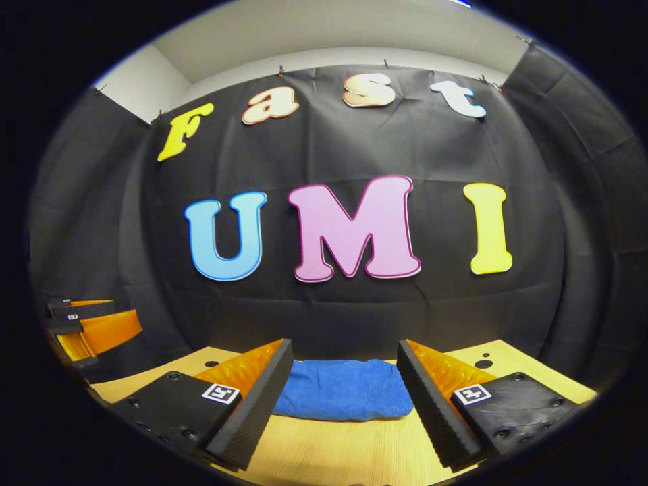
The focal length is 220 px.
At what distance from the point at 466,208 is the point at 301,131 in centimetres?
59.8

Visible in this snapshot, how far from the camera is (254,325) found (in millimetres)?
644

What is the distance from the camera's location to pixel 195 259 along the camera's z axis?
0.659 metres

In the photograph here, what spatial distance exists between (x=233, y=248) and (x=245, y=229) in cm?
7.9

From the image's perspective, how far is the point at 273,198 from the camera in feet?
2.105

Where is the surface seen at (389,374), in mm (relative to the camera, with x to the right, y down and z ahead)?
(170, 409, 469)

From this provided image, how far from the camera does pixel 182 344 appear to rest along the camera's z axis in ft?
2.314

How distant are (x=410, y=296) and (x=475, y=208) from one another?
14.34 inches

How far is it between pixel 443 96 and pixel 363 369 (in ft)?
3.780

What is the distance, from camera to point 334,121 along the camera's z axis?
2.035 ft

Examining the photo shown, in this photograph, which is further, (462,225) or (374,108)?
(374,108)

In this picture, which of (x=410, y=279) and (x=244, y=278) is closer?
(x=410, y=279)

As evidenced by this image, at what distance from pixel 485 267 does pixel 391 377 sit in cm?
45.6

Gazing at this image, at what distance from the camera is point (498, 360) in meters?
0.381

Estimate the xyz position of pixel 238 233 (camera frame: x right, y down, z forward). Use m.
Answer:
(-0.273, -0.034, 0.651)

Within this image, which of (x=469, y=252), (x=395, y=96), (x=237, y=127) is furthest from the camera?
(x=237, y=127)

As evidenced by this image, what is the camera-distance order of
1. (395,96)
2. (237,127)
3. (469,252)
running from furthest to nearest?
1. (237,127)
2. (395,96)
3. (469,252)

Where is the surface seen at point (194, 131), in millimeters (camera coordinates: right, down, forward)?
(-578, -547, 692)

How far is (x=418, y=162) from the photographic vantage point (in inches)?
22.48

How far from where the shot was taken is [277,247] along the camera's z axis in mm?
635

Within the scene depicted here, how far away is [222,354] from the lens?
63.4 centimetres

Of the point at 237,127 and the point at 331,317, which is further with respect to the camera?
the point at 237,127

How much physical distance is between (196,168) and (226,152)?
13.8cm
